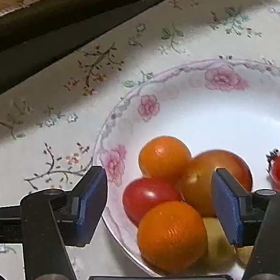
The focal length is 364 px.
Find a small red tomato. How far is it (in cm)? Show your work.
Pixel: (150, 199)
Edge pixels: (123, 209), (169, 184)
Apparent span = √((169 − 123)² + (209 − 184)²) = 52 px
Physical span ≈ 3.1 cm
Depth = focal length × physical span ÷ apparent span = 364 × 3.1 ÷ 52 = 21.7 cm
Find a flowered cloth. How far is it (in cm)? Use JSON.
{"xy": [45, 134], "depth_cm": 28.3}
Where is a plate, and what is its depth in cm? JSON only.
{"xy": [225, 75], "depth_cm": 28.7}
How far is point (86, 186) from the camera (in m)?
0.121
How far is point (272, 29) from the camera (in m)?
0.371
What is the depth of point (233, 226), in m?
0.103
